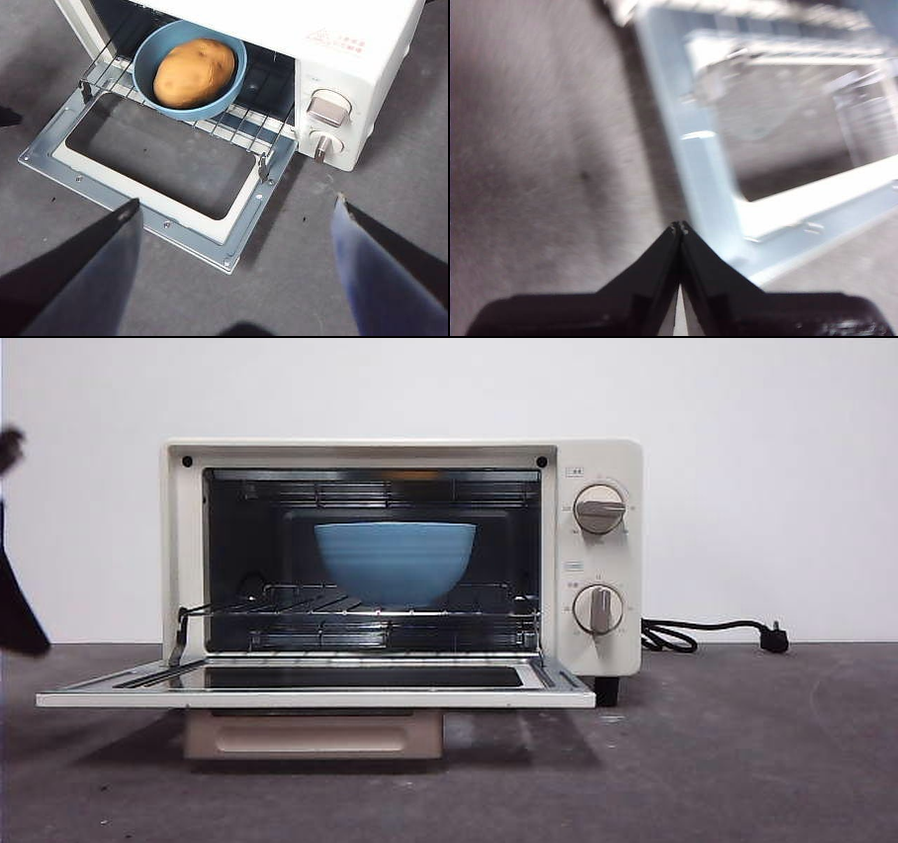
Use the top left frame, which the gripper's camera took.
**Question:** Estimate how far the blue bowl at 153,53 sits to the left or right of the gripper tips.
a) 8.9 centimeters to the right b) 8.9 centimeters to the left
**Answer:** b

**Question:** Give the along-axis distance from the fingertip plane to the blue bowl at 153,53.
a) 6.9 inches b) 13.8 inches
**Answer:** b

